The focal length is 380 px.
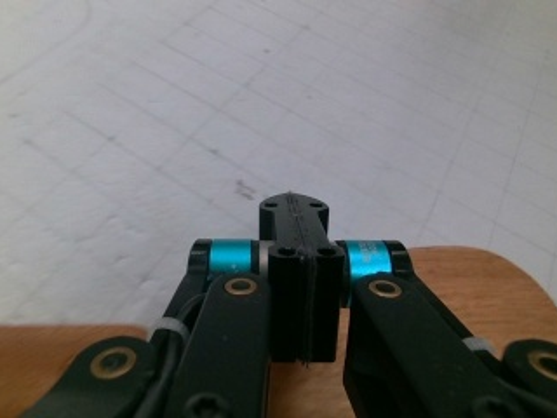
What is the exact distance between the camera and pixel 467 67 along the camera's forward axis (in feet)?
0.68

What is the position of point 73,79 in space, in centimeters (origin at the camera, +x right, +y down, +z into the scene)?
(-8.7, -5.6, 15.5)

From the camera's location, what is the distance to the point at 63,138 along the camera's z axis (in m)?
0.14

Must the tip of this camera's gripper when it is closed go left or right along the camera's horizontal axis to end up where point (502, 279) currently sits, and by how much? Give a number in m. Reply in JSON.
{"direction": "right", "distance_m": 0.067}

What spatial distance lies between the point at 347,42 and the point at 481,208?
0.352 feet

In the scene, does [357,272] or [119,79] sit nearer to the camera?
[357,272]

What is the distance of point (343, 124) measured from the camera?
16.8 centimetres

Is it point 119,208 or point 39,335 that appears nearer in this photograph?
point 39,335

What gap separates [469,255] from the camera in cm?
12.9

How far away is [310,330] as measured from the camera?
76 millimetres

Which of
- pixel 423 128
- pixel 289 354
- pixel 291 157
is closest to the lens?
pixel 289 354

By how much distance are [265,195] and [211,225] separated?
24 millimetres

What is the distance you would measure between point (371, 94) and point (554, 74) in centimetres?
11.5

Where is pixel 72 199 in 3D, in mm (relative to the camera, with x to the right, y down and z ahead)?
(-72, -3, 127)

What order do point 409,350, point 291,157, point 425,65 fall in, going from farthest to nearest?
point 425,65
point 291,157
point 409,350

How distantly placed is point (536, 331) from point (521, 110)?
128mm

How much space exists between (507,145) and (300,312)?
0.504 ft

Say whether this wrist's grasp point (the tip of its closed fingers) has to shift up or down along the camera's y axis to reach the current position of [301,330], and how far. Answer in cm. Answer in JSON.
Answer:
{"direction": "down", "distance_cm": 1.7}

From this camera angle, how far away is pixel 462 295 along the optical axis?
0.375 feet

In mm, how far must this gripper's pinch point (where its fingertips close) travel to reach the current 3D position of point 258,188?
34

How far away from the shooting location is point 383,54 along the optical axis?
20.0 cm

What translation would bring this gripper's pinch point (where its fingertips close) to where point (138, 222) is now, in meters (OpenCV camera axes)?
(-0.051, -0.003, 0.014)

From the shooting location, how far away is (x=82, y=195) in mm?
129

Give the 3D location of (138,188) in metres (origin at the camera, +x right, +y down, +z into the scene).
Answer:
(-0.051, -0.007, 0.134)

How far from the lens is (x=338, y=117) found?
17.0 cm

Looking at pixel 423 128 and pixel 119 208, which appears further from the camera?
pixel 423 128

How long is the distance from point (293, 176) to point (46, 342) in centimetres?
9.9
